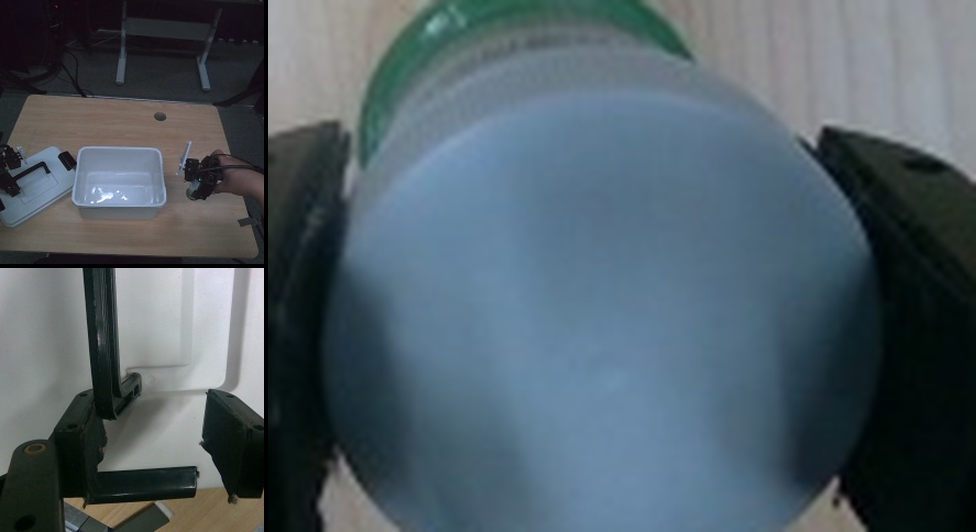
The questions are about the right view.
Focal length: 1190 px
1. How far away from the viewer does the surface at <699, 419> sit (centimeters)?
roughly 9 centimeters
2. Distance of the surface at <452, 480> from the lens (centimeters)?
roughly 9 centimeters
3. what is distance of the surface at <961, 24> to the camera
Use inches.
roughly 9 inches
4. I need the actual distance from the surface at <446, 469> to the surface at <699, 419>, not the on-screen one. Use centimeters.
roughly 2 centimeters
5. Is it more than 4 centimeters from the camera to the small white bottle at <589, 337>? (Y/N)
Y
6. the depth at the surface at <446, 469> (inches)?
roughly 3 inches
